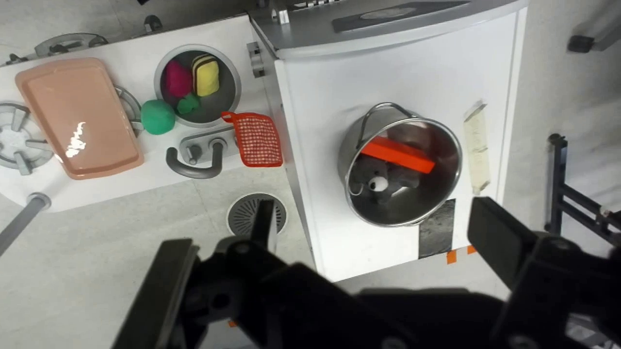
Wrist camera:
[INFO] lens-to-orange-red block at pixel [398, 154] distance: 14.3 inches
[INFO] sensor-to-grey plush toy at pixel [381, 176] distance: 14.4 inches
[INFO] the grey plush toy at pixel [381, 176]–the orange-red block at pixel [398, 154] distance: 1.1 inches
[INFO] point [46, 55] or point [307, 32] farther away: point [46, 55]
